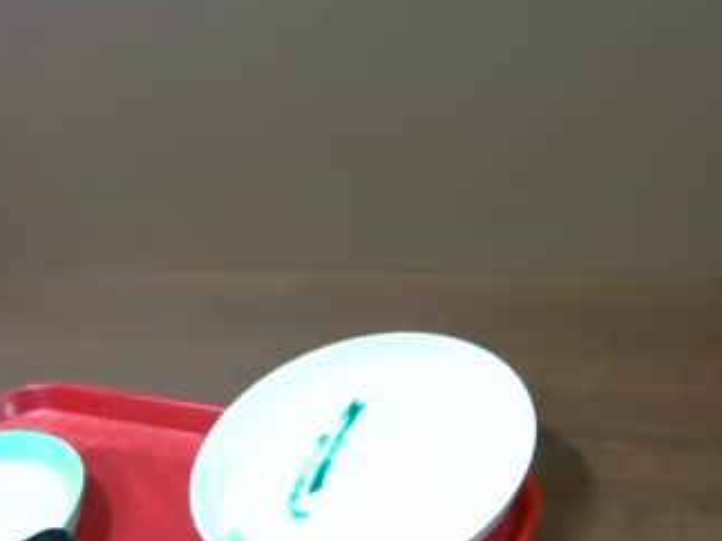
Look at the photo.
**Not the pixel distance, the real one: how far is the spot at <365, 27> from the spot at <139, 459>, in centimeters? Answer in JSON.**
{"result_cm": 37.0}

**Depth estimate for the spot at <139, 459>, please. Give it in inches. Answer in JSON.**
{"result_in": 18.0}

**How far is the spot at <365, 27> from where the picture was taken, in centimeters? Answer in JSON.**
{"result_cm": 59.8}

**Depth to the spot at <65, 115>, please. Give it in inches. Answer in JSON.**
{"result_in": 29.7}

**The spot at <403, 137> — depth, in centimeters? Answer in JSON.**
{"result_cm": 62.3}

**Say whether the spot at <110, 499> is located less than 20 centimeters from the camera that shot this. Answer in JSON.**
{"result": false}

